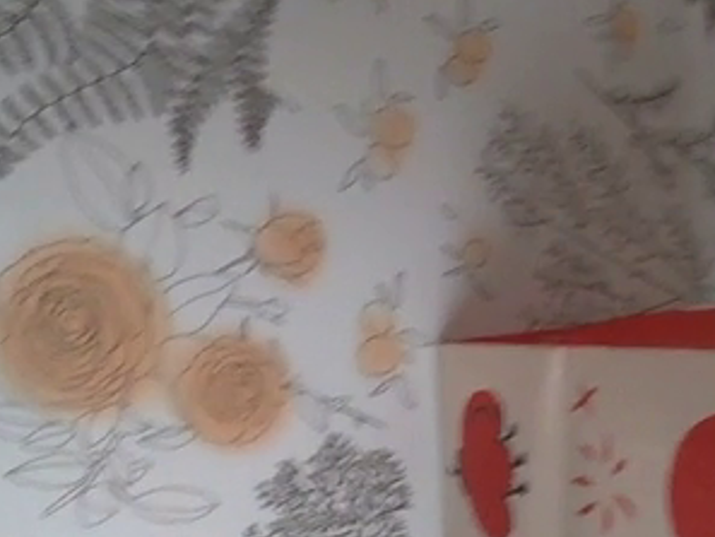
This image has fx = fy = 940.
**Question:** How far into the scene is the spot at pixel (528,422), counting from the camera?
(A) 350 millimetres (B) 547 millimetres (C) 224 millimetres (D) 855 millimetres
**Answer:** C

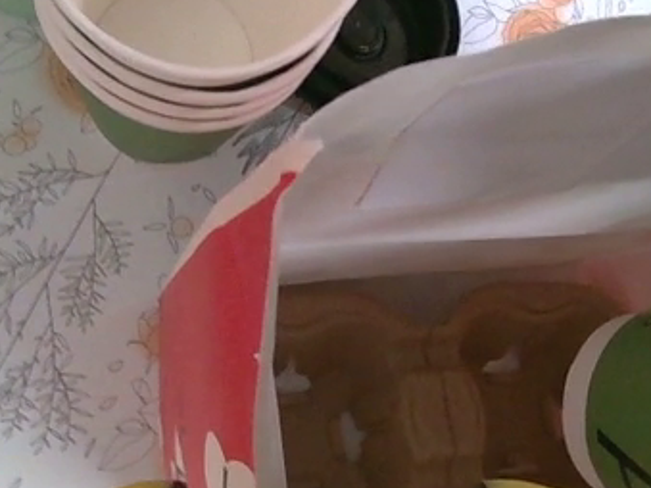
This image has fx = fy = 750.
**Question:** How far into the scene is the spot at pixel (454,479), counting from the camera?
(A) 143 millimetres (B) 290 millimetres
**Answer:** B

